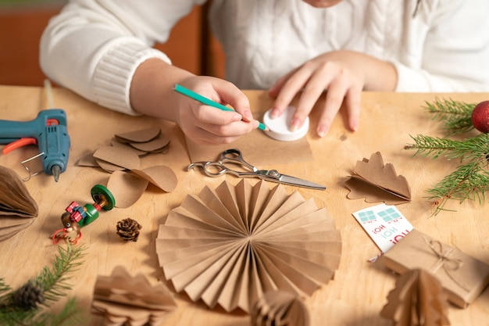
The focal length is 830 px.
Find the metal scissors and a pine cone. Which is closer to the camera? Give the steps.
Metal scissors: pixel (249, 170), depth ≈ 106.8 cm
Pine cone: pixel (29, 295), depth ≈ 86.2 cm
Depths: 86.2 < 106.8
Closer: pine cone
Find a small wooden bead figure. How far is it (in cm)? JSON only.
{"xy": [83, 214], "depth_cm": 96.7}
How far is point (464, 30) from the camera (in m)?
1.324
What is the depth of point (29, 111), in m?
1.172
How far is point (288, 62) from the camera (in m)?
1.417
